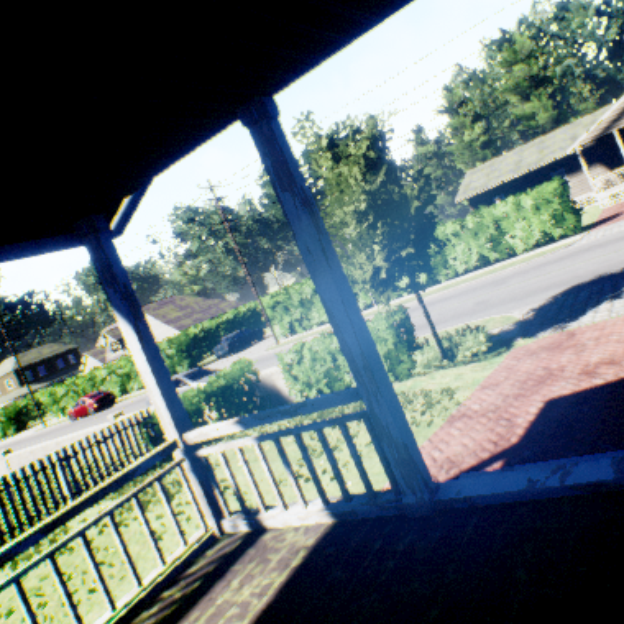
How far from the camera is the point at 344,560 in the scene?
4.20m

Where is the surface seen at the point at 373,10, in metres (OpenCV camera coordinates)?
(0.40, -1.96, 3.19)

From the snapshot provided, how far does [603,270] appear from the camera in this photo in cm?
1582

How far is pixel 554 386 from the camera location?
8276 mm

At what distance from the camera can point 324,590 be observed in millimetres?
3964

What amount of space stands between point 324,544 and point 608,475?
231 cm

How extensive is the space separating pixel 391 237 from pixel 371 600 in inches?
364

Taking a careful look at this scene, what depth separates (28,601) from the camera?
4535mm

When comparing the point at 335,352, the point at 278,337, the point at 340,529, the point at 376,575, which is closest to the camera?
the point at 376,575

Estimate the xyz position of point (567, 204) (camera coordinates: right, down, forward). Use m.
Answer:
(13.01, -5.46, 24.99)

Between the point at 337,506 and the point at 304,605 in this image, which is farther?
the point at 337,506

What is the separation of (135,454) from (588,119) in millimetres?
40615

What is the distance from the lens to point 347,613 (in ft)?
11.8

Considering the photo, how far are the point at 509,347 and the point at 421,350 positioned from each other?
89.1 inches

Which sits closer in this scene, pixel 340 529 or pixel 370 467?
pixel 340 529

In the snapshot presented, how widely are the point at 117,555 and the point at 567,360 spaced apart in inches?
311

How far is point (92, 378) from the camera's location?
5379 cm

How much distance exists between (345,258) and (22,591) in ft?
30.7

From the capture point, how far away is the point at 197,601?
15.4ft

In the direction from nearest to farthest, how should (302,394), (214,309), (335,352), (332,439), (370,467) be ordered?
(370,467)
(332,439)
(335,352)
(302,394)
(214,309)

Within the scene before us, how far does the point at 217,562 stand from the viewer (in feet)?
17.1

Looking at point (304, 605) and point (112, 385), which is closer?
point (304, 605)

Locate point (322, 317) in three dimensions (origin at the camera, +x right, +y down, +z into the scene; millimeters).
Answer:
(830, 258, 35697)
